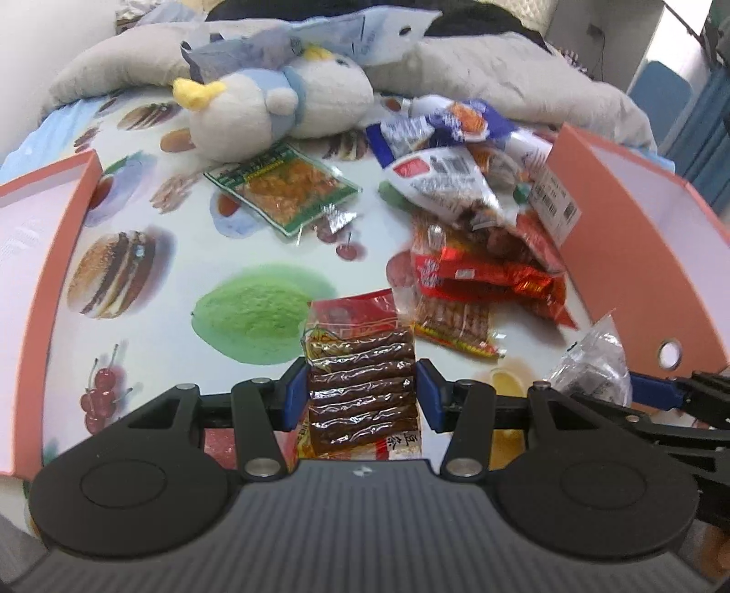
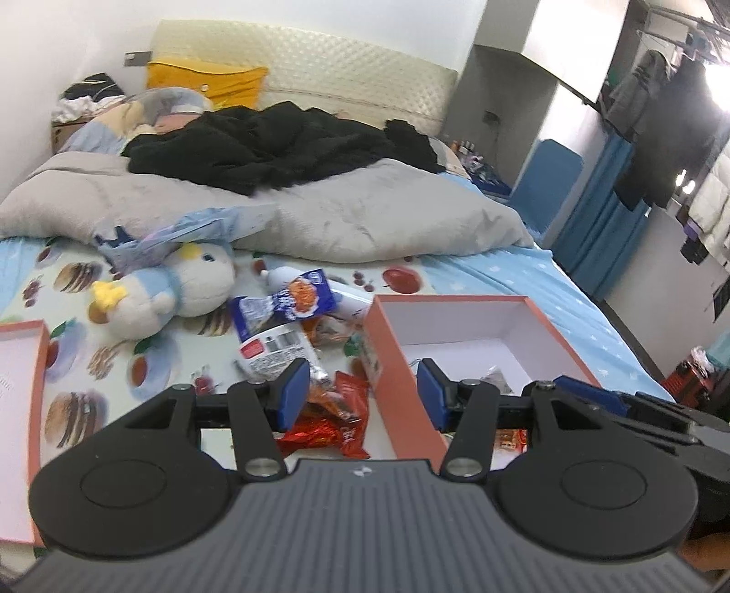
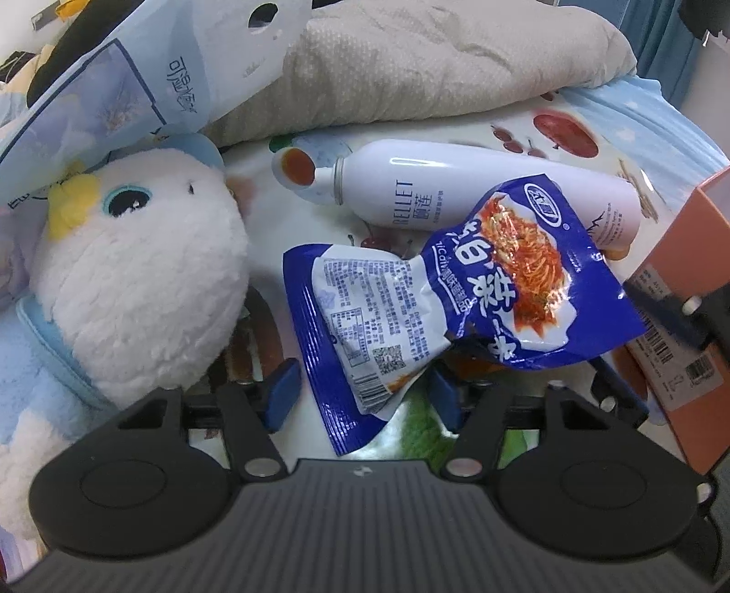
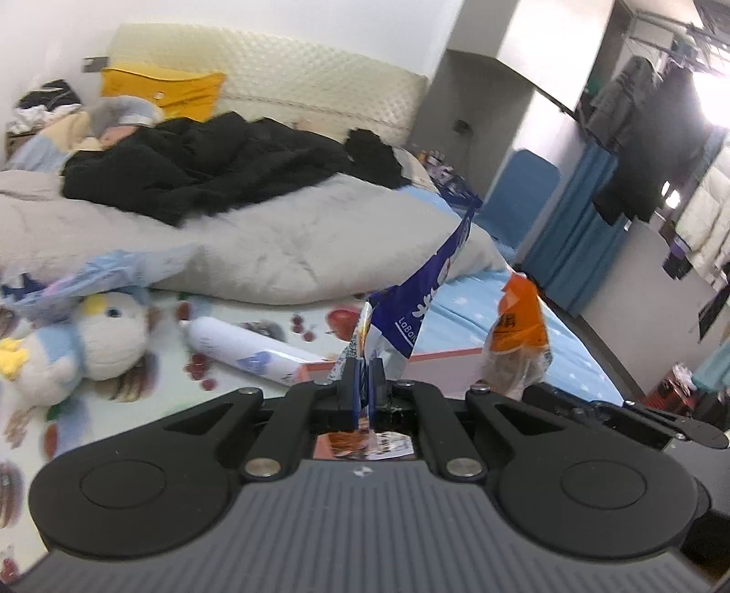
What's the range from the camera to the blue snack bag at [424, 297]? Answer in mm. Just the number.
180

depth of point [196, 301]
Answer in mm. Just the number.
560

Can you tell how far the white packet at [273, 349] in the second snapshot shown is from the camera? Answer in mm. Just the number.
474

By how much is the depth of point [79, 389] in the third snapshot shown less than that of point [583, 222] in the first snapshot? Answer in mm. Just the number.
201

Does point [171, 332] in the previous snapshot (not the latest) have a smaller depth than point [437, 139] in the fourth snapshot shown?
yep

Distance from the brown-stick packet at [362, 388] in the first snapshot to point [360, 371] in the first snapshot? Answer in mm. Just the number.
7

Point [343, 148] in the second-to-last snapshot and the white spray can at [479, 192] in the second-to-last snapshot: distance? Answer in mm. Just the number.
139

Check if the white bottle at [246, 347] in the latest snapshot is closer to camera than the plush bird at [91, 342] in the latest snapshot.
nope

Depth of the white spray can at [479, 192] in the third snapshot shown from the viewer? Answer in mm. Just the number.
188

